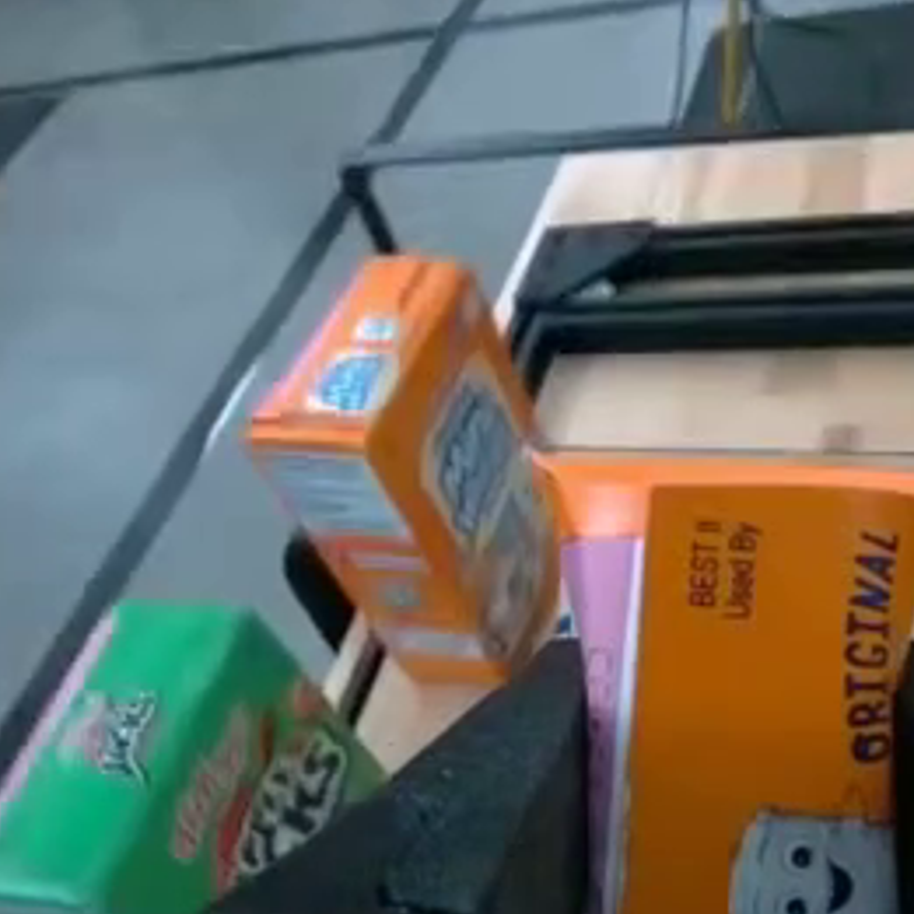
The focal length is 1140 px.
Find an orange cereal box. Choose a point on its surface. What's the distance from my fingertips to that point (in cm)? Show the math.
Where the fingertips would meet: at (731, 688), depth ≈ 11.0 cm
Orange cereal box: at (393, 414), depth ≈ 30.2 cm
Ahead = object depth − fingertip depth = 30.2 − 11.0 = 19.2 cm
Right of the fingertips ≈ -7.2 cm
Down from the fingertips ≈ -3.9 cm
Distance = √(ahead² + right² + down²) = √(19.2² + (-7.2)² + (-3.9)²) = 20.9 cm
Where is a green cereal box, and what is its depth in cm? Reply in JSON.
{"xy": [190, 761], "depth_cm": 24.4}
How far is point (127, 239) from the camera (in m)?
2.538
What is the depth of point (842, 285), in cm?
52.3
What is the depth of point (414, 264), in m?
0.330
